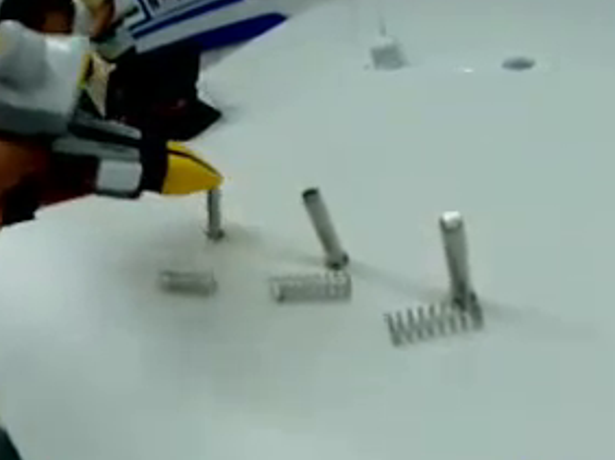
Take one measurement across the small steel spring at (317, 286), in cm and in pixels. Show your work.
Real size ≈ 5.2 cm
Edge pixels: (271, 290), (349, 285)
Size in pixels = √((349 - 271)² + (290 - 285)²) = 78 px
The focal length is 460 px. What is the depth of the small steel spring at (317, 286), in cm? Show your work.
Depth = focal length × real size / size in pixels = 460 × 5.2 / 78 = 30.7 cm
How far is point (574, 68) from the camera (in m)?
0.397
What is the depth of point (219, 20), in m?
2.929
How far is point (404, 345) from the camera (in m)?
0.236
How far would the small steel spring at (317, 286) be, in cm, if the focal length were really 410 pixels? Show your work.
Depth = focal length × real size / size in pixels = 410 × 5.2 / 78 = 27.3 cm
